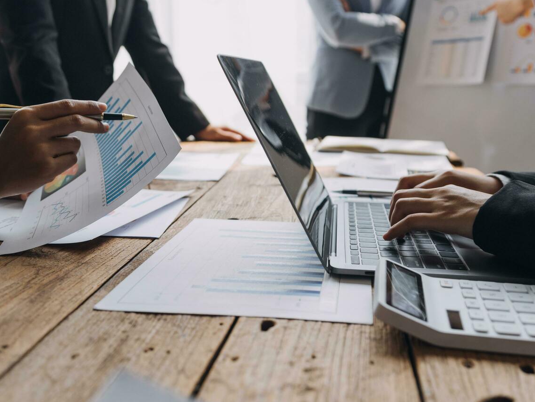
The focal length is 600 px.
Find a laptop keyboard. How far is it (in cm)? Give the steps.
Location: (399, 248)
Edge pixels: (349, 225), (467, 268)
Apparent size = √((467 - 349)² + (268 - 225)²) = 126 px
Actual size ≈ 13.1 cm
Distance from the camera = focal length · actual size / apparent size = 600 · 13.1 / 126 = 62.4 cm
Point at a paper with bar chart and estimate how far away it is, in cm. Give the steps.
Location: (241, 275)
Edge pixels: (126, 277), (369, 284)
Apparent size = √((369 - 126)² + (284 - 277)²) = 243 px
Actual size ≈ 22.4 cm
Distance from the camera = focal length · actual size / apparent size = 600 · 22.4 / 243 = 55.3 cm
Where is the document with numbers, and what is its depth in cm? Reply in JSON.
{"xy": [100, 168], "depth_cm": 70.4}
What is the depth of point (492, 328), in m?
0.450
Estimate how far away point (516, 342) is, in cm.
44.2
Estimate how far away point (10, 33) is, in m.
1.025
